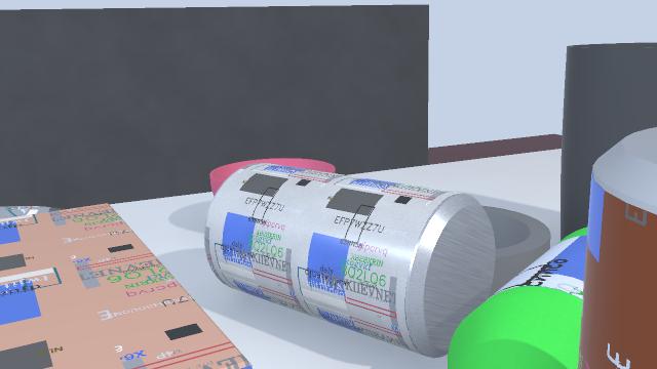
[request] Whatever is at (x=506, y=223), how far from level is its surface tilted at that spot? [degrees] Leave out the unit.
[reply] 90
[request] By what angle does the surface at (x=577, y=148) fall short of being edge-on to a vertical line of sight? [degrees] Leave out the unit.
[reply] 1
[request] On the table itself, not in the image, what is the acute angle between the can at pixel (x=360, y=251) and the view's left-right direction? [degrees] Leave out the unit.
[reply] 40
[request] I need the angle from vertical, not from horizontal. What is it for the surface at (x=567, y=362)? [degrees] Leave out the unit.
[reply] 45
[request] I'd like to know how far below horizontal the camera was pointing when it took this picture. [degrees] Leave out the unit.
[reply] 14
